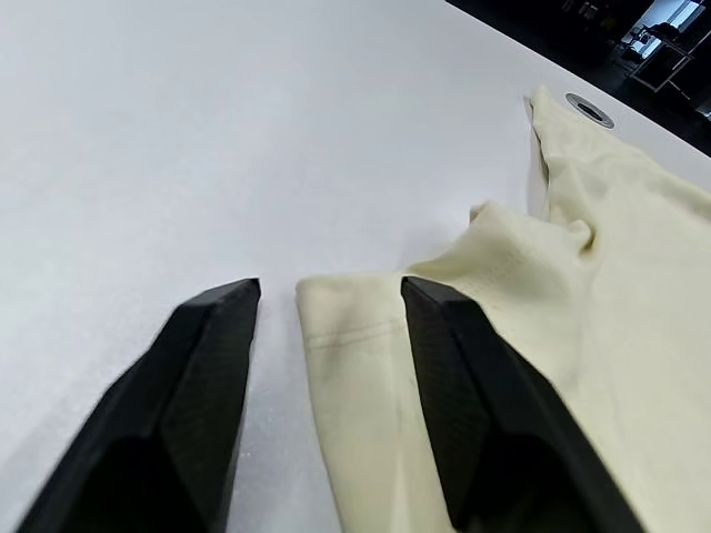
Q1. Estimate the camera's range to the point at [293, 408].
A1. 10.8 centimeters.

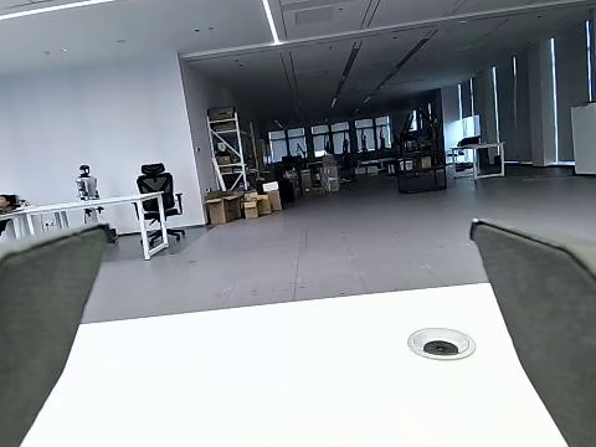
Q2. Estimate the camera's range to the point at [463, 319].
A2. 42.1 centimeters.

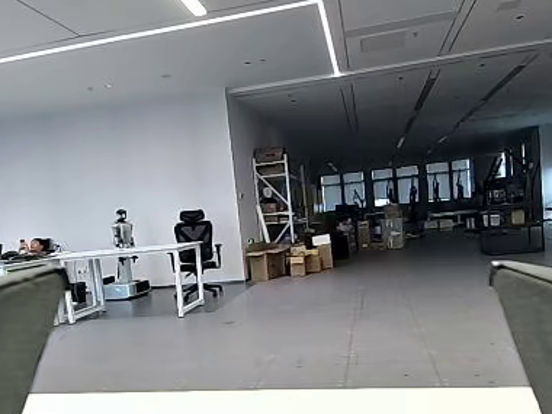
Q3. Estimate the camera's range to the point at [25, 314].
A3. 8.4 centimeters.

